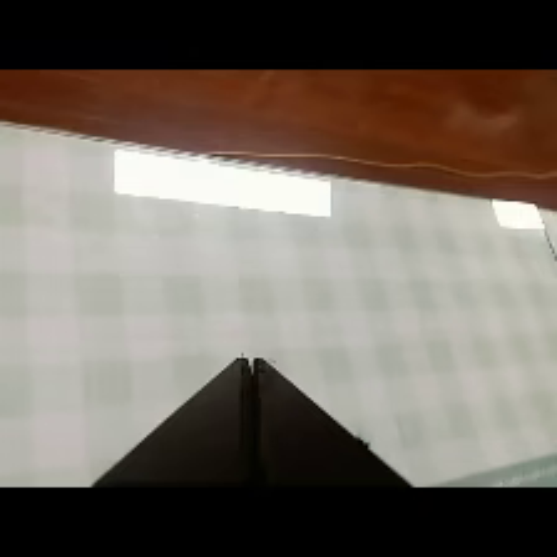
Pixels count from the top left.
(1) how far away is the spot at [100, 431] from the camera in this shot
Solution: ~17.9 inches
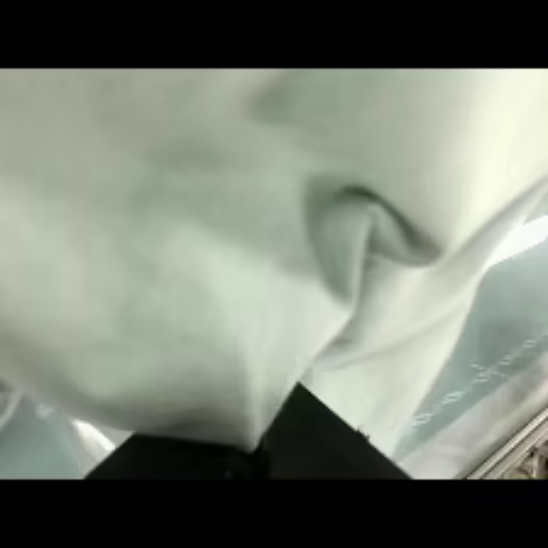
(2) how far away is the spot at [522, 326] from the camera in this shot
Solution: ~16.4 inches
